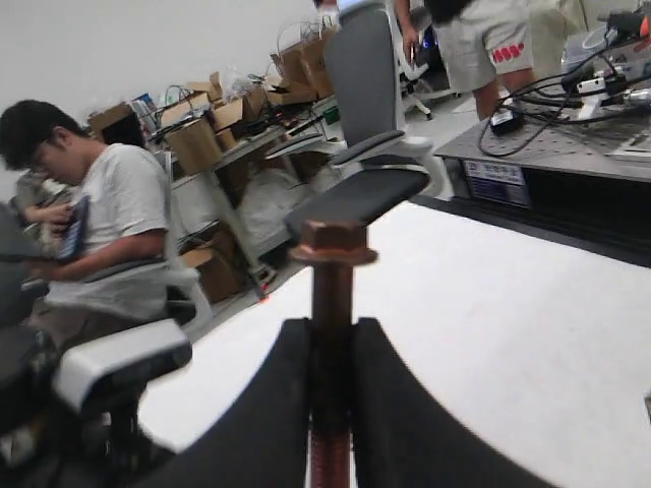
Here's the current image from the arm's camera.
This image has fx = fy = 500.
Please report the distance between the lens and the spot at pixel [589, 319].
~46.8 cm.
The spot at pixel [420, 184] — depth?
~141.7 cm.
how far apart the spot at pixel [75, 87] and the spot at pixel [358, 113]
~165.2 cm.
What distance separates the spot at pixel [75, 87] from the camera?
~239.0 cm.
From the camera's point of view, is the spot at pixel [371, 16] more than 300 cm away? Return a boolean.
False
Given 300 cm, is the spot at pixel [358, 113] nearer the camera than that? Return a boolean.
True
